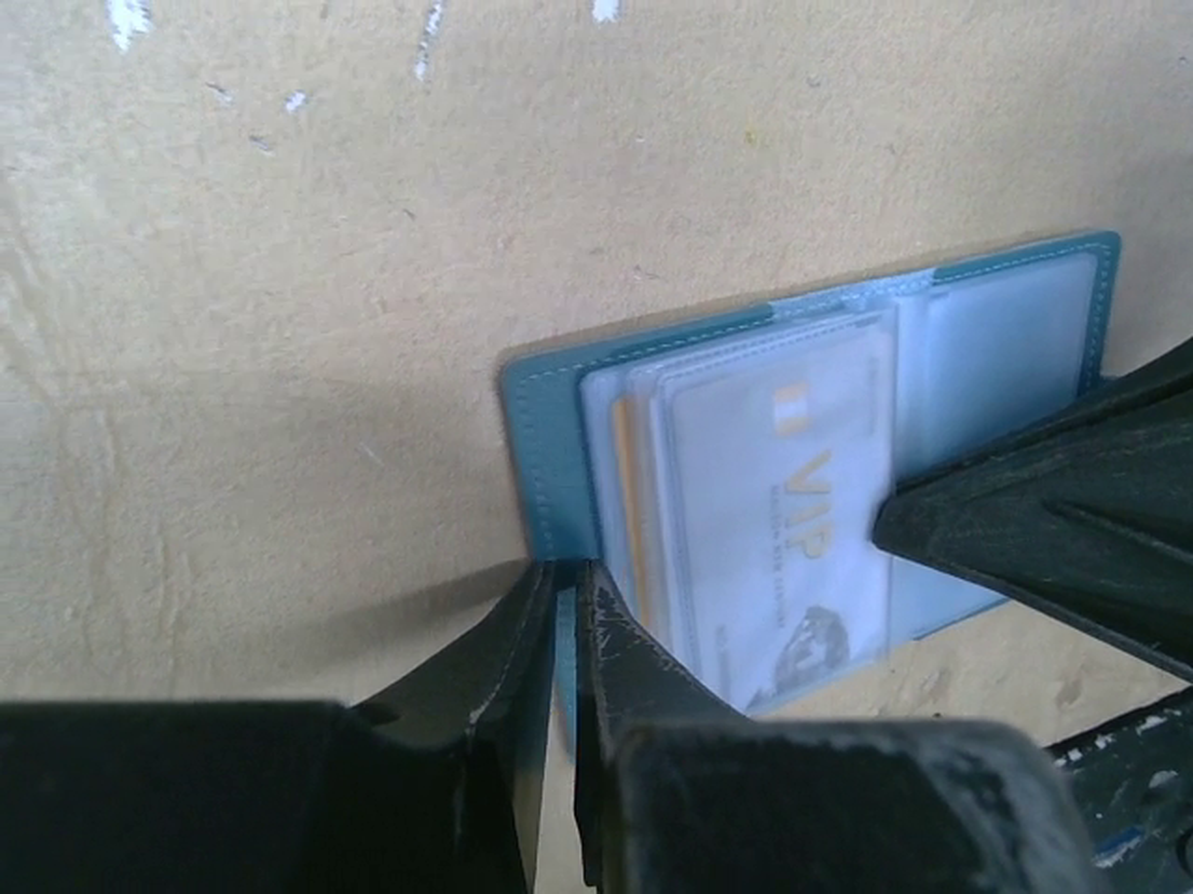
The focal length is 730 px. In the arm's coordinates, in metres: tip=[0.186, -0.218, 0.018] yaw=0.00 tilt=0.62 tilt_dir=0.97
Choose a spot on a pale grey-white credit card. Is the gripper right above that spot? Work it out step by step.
Pale grey-white credit card: pixel (783, 505)
Going straight down, the gripper lands at: (562, 570)
Gap right in the image ~ 0.053 m
Gap up in the image ~ 0.007 m
Image right, in the arm's axes = (cos(yaw), sin(yaw)) = (cos(0.00), sin(0.00)) = (1.000, 0.000)
Image up, in the arm's axes = (-sin(yaw), cos(yaw)) = (0.000, 1.000)
Move = gap right * image right + gap up * image up = 0.053 * (1.000, 0.000) + 0.007 * (0.000, 1.000) = (0.053, 0.007) m
Goal = tip + move = (0.186, -0.218) + (0.053, 0.007) = (0.239, -0.211) m
Distance to move = sqrt(0.053**2 + 0.007**2) = 0.053 m
Lined up (within 0.02 m)? 0.053 >= 0.02, so no
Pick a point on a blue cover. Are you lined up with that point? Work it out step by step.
Blue cover: pixel (543, 429)
Going straight down, the gripper lands at: (562, 570)
Gap right in the image ~ -0.003 m
Gap up in the image ~ 0.031 m
Image right, in the arm's axes = (cos(yaw), sin(yaw)) = (cos(0.00), sin(0.00)) = (1.000, 0.000)
Image up, in the arm's axes = (-sin(yaw), cos(yaw)) = (0.000, 1.000)
Move = gap right * image right + gap up * image up = -0.003 * (1.000, 0.000) + 0.031 * (0.000, 1.000) = (-0.003, 0.031) m
Goal = tip + move = (0.186, -0.218) + (-0.003, 0.031) = (0.183, -0.187) m
Distance to move = sqrt((-0.003)**2 + 0.031**2) = 0.031 m
Lined up (within 0.02 m)? 0.031 >= 0.02, so no
